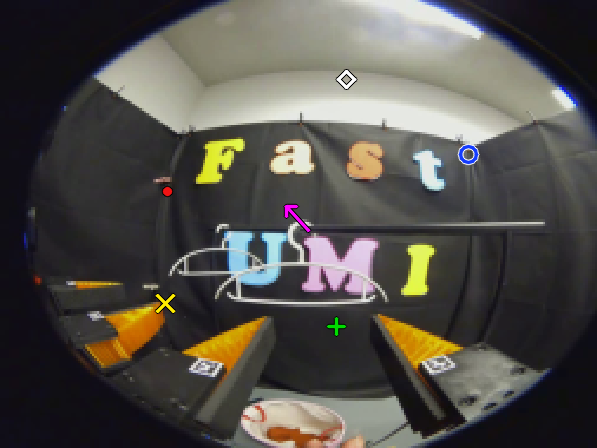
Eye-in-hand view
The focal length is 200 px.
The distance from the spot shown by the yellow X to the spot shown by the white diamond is 2.418 m.
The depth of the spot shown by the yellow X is 0.933 m.
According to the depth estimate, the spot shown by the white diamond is 1.329 m from the camera.
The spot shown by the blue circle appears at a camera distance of 0.969 m.
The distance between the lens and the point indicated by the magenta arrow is 1.001 m.
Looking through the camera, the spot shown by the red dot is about 1.014 m away.
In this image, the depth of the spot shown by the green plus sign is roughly 0.872 m.
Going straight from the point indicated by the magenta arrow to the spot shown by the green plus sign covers 0.744 m.
